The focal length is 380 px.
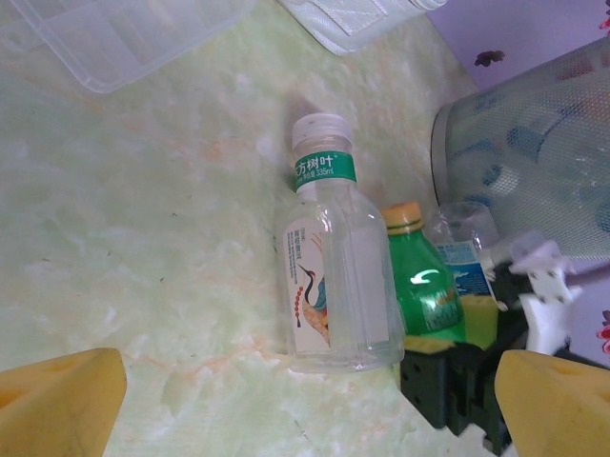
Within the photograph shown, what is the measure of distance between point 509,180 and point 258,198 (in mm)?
270

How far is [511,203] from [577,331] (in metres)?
0.440

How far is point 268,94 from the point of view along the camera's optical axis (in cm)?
25.9

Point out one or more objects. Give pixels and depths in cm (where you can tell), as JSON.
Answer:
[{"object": "orange cap", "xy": [402, 216], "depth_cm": 27.0}, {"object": "clear plastic tray", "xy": [114, 38]}]

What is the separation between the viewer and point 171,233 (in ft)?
0.641

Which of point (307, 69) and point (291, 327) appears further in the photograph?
point (307, 69)

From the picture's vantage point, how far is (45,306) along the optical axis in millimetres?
153

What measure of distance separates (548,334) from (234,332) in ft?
0.608

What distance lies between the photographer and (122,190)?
0.181 meters

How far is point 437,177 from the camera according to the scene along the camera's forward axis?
0.423 metres

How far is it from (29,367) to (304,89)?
25.8 cm

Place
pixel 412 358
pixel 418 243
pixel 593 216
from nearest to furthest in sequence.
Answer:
pixel 412 358, pixel 418 243, pixel 593 216

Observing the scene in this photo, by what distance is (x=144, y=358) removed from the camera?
17.8 centimetres

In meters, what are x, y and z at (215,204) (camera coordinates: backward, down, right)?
(-0.217, -0.014, -0.052)

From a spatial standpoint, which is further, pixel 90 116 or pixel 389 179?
pixel 389 179

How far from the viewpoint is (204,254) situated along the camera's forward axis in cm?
20.8

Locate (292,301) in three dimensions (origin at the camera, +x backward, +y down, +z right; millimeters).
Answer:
(-222, 43, -8)

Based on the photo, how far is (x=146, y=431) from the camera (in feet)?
0.570
